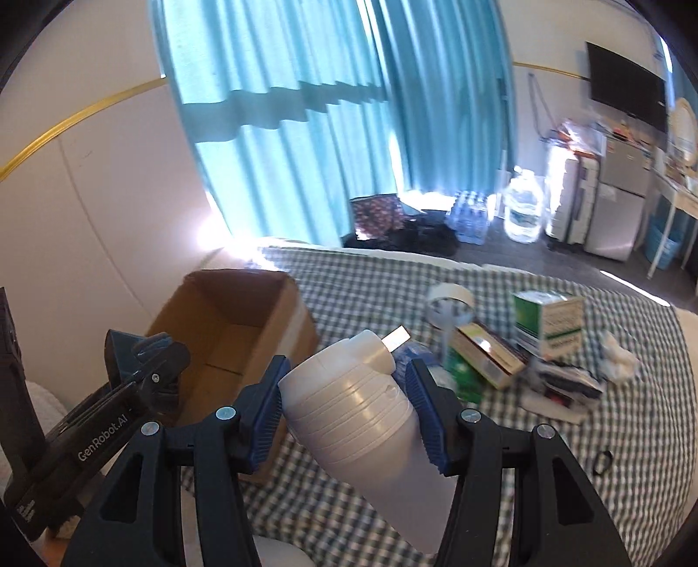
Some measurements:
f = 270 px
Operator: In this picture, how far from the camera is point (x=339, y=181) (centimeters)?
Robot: Roughly 131.3 centimeters from the viewpoint.
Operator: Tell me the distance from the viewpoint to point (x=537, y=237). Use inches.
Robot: Point (x=537, y=237) sits about 55.4 inches away.
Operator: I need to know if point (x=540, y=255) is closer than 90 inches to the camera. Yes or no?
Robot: Yes.
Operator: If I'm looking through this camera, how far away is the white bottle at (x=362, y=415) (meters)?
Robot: Approximately 0.083 meters.
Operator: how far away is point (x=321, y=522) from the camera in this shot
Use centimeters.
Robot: 23.1 centimeters.
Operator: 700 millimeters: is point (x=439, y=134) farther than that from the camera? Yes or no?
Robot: Yes.
